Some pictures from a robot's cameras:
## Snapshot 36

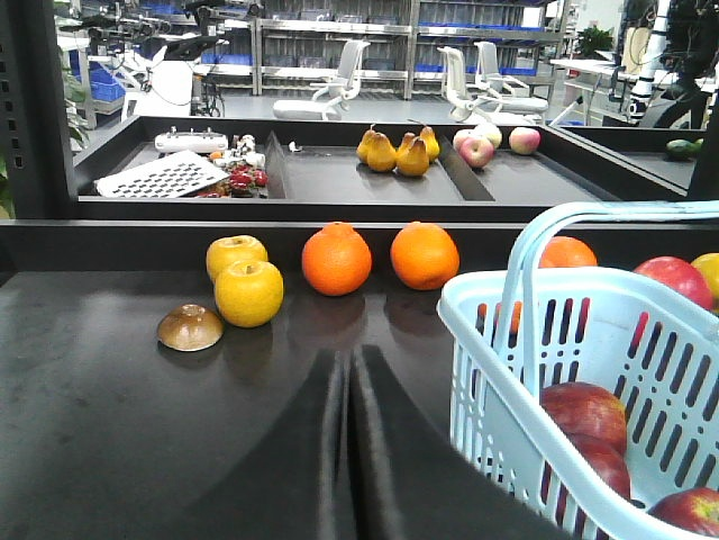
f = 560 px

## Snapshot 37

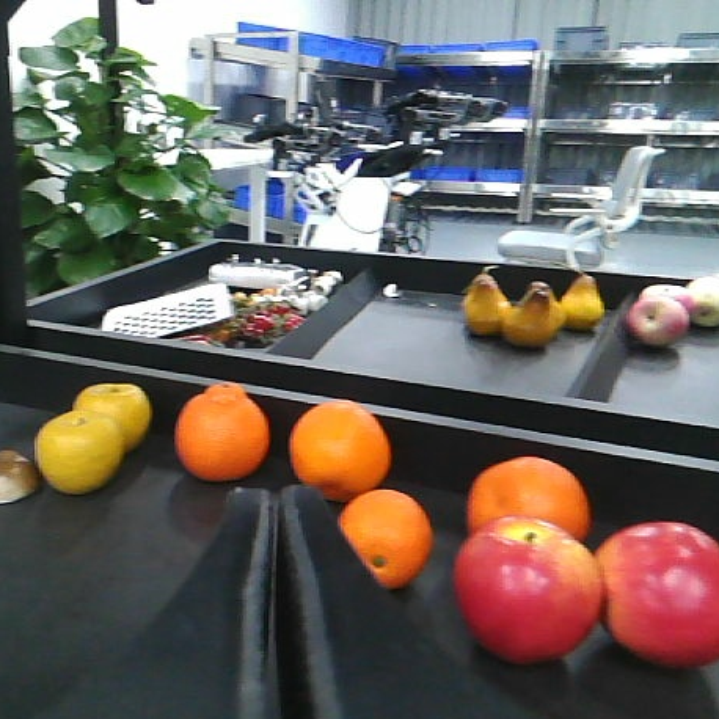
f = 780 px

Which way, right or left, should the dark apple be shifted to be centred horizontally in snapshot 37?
left
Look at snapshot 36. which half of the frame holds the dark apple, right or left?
right
